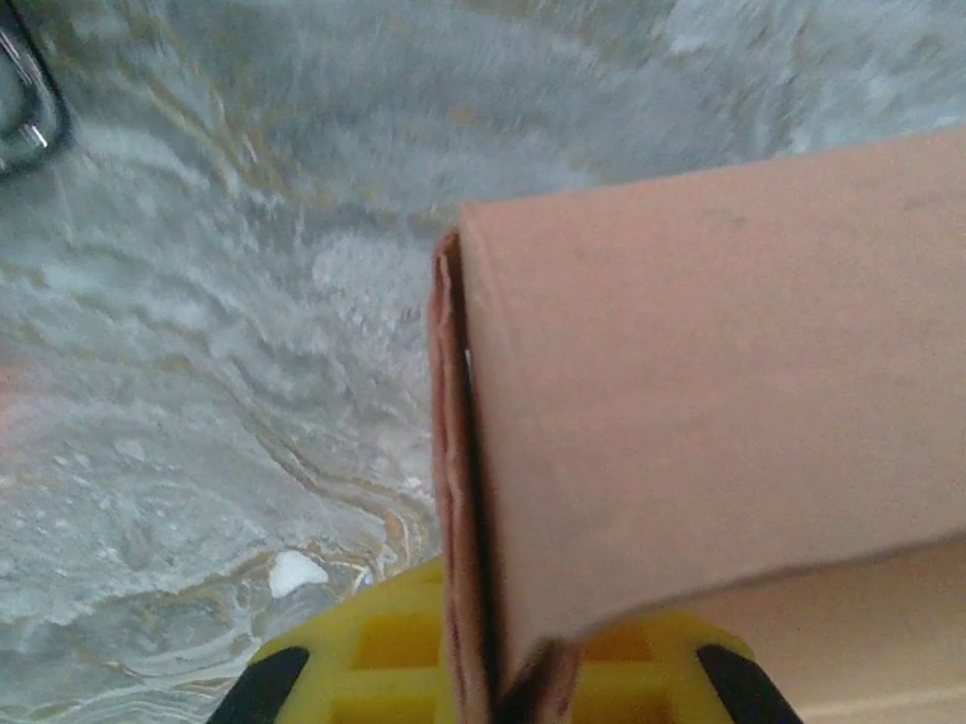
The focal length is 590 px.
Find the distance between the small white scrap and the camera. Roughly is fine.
Maybe 230 mm.

